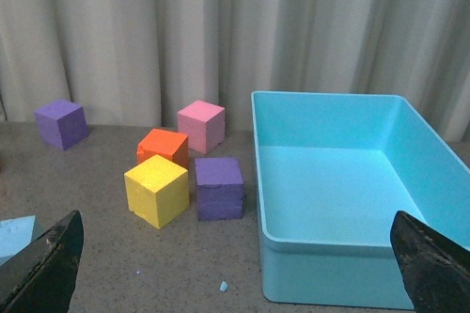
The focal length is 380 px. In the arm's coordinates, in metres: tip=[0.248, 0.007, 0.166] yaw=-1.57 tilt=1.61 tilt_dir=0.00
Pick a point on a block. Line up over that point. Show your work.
Block: pixel (157, 189)
Going straight down, the gripper lands: below the picture
Offset right in the picture ≈ -0.065 m
Offset up in the picture ≈ 0.294 m
Picture right, in the arm's axes = (cos(yaw), sin(yaw)) = (cos(-1.57), sin(-1.57)) = (0.001, -1.000)
Picture up, in the arm's axes = (-sin(yaw), cos(yaw)) = (1.000, 0.001)
Move = offset right · picture right + offset up · picture up = -0.065 · (0.001, -1.000) + 0.294 · (1.000, 0.001) = (0.294, 0.065) m
New position = tip + move = (0.248, 0.007) + (0.294, 0.065) = (0.542, 0.072) m
Length of the move = √(0.294² + 0.065²) = 0.301 m
Lined up already (within 0.02 m)? 0.301 ≥ 0.02, so no
